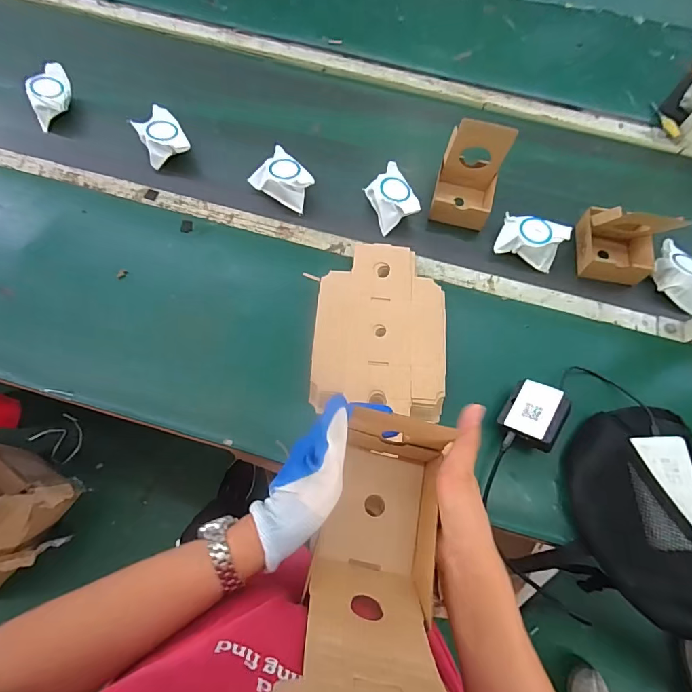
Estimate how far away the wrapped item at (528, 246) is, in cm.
71.6
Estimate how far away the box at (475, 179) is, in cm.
70.1
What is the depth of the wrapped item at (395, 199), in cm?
73.8
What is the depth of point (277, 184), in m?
0.715
